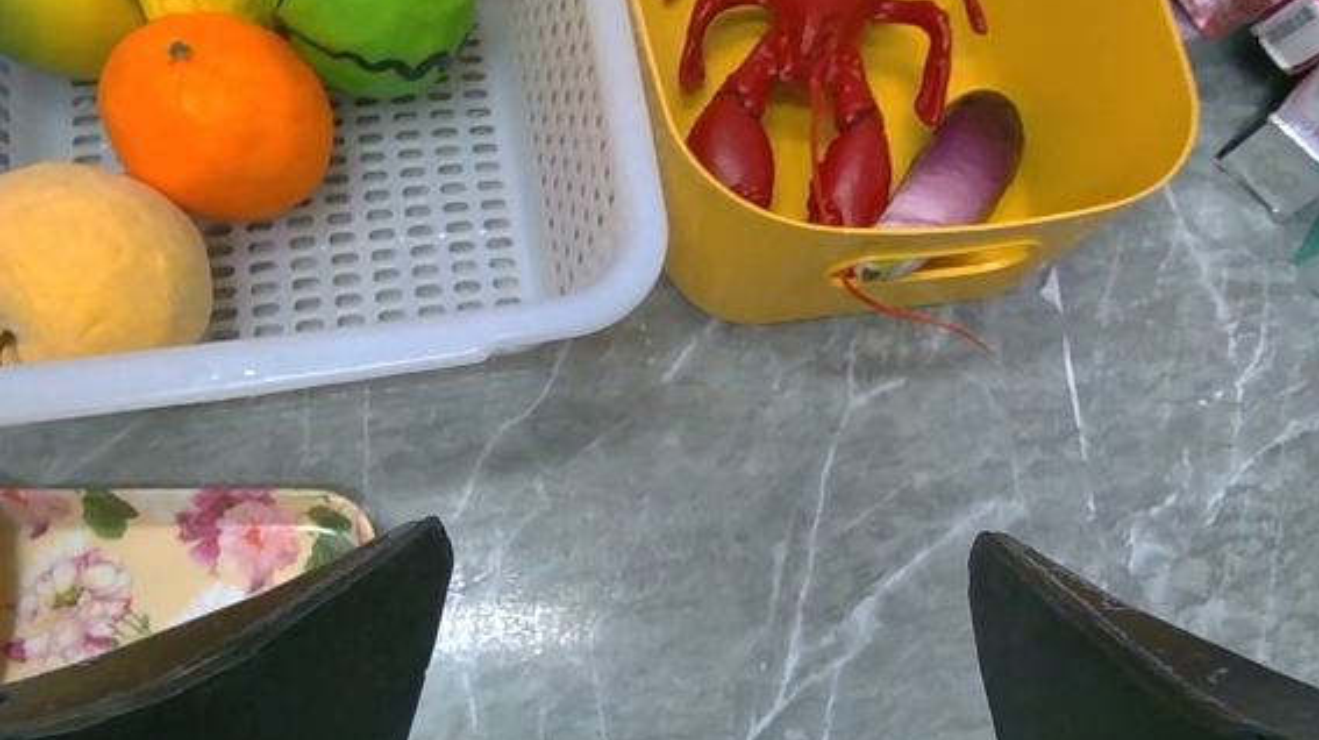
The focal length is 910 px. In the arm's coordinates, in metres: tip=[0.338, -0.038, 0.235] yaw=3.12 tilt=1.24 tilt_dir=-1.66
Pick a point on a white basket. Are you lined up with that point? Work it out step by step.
White basket: pixel (489, 219)
Spot straight below the gripper: (618, 678)
Error right in the picture ≈ -0.067 m
Error up in the picture ≈ 0.190 m
Picture right, in the arm's axes = (cos(yaw), sin(yaw)) = (cos(3.12), sin(3.12)) = (-1.000, 0.022)
Picture up, in the arm's axes = (-sin(yaw), cos(yaw)) = (-0.022, -1.000)
Move = error right * picture right + error up * picture up = -0.067 * (-1.000, 0.022) + 0.190 * (-0.022, -1.000) = (0.063, -0.191) m
Goal = tip + move = (0.338, -0.038) + (0.063, -0.191) = (0.401, -0.229) m
Length of the move = sqrt(0.063^2 + (-0.191)^2) = 0.201 m
Lined up (within 0.02 m)? 0.201 >= 0.02, so no
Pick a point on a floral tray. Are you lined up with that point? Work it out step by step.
Floral tray: pixel (105, 568)
Spot straight below the gripper: (618, 678)
Error right in the picture ≈ -0.188 m
Error up in the picture ≈ 0.032 m
Picture right, in the arm's axes = (cos(yaw), sin(yaw)) = (cos(3.12), sin(3.12)) = (-1.000, 0.022)
Picture up, in the arm's axes = (-sin(yaw), cos(yaw)) = (-0.022, -1.000)
Move = error right * picture right + error up * picture up = -0.188 * (-1.000, 0.022) + 0.032 * (-0.022, -1.000) = (0.187, -0.036) m
Goal = tip + move = (0.338, -0.038) + (0.187, -0.036) = (0.525, -0.074) m
Length of the move = sqrt(0.187^2 + (-0.036)^2) = 0.190 m
Lined up (within 0.02 m)? 0.190 >= 0.02, so no
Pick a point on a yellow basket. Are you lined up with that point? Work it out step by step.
Yellow basket: pixel (1082, 50)
Spot straight below the gripper: (618, 678)
Error right in the picture ≈ 0.180 m
Error up in the picture ≈ 0.263 m
Picture right, in the arm's axes = (cos(yaw), sin(yaw)) = (cos(3.12), sin(3.12)) = (-1.000, 0.022)
Picture up, in the arm's axes = (-sin(yaw), cos(yaw)) = (-0.022, -1.000)
Move = error right * picture right + error up * picture up = 0.180 * (-1.000, 0.022) + 0.263 * (-0.022, -1.000) = (-0.186, -0.259) m
Goal = tip + move = (0.338, -0.038) + (-0.186, -0.259) = (0.152, -0.297) m
Length of the move = sqrt((-0.186)^2 + (-0.259)^2) = 0.319 m
Lined up (within 0.02 m)? 0.319 >= 0.02, so no
